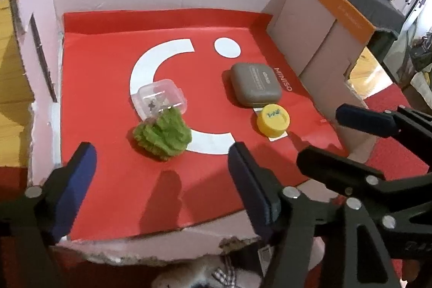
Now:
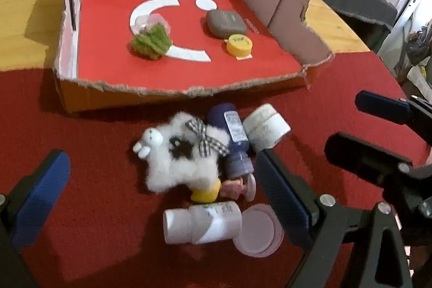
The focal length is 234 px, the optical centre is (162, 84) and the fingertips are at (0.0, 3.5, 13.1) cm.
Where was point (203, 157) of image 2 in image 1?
out of view
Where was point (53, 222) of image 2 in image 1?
out of view
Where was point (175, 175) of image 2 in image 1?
out of view
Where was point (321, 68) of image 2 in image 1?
[370, 155]
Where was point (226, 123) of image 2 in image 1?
[259, 262]
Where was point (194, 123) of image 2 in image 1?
[221, 273]
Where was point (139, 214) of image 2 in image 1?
out of view
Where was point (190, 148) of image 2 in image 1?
out of view
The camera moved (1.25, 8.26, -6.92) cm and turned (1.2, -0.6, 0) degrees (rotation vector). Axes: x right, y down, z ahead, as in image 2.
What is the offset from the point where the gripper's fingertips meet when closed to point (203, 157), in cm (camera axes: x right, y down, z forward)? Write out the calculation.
Same point in image 1: out of view, so can't triangulate
Estimated depth ≈ 14.8 cm
Right of the camera ≈ 2.7 cm
Down from the camera ≈ 4.8 cm
From the fingertips = (right, down, depth) − fingertips = (2.7, 4.8, 14.8) − (0.0, 3.5, 13.1) = (2.7, 1.3, 1.7) cm
If I closed now, would that point be between the fingertips? maybe
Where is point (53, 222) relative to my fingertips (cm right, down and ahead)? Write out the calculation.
Same point in image 1: out of view, so can't triangulate
Estimated depth ≈ 12.7 cm
Right of the camera ≈ -7.4 cm
Down from the camera ≈ 9.4 cm
From the fingertips = (right, down, depth) − fingertips = (-7.4, 9.4, 12.7) − (0.0, 3.5, 13.1) = (-7.4, 5.9, -0.4) cm
If I closed now, would that point be between the fingertips? no
